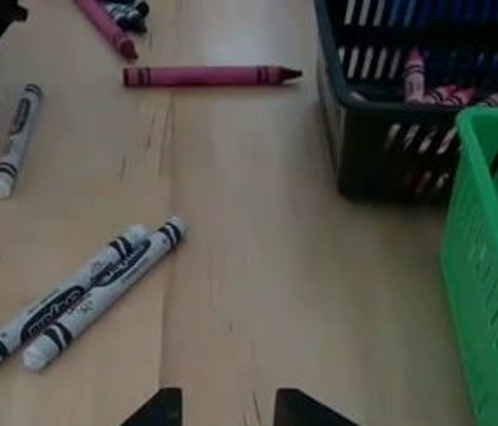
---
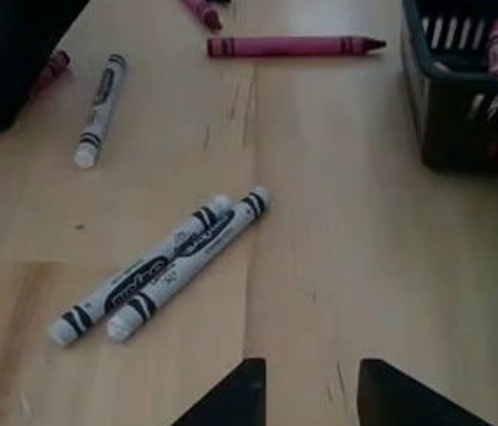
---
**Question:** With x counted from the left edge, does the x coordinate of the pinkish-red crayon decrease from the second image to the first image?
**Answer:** yes

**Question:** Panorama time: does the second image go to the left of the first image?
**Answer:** yes

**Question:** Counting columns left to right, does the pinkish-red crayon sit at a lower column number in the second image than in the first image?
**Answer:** no

